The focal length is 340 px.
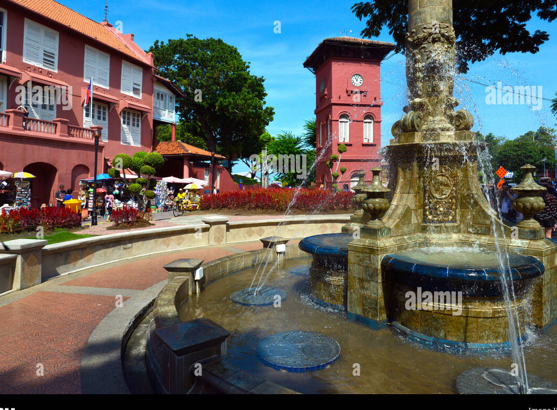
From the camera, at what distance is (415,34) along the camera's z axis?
6.38 m

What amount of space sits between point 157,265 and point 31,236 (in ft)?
15.5

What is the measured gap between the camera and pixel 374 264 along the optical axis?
16.7 ft

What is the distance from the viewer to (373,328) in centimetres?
506

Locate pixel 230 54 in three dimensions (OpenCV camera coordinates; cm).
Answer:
(-587, -1834, 4065)

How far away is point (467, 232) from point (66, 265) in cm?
843

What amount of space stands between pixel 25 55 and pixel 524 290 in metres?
26.6

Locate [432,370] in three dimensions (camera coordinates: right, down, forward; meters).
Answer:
(1.71, 1.83, 3.88)

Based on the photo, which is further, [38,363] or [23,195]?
[23,195]

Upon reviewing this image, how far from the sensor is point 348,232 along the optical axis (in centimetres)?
797

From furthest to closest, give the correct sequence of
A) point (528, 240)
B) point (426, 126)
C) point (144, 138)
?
point (144, 138)
point (426, 126)
point (528, 240)

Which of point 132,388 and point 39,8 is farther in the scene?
point 39,8

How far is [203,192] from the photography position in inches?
1151

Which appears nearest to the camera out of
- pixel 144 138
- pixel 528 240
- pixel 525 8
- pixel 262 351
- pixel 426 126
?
pixel 262 351

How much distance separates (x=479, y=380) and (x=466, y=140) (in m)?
3.64

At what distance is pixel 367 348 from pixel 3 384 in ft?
13.0

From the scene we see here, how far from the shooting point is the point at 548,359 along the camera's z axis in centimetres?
403

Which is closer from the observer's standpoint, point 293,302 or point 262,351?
point 262,351

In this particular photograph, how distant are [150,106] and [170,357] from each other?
103 feet

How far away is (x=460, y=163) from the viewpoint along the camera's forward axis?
19.0 feet

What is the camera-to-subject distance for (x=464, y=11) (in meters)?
13.3

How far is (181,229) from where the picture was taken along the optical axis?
1104 centimetres

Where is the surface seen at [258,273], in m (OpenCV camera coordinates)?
(-0.48, 1.67, 8.42)
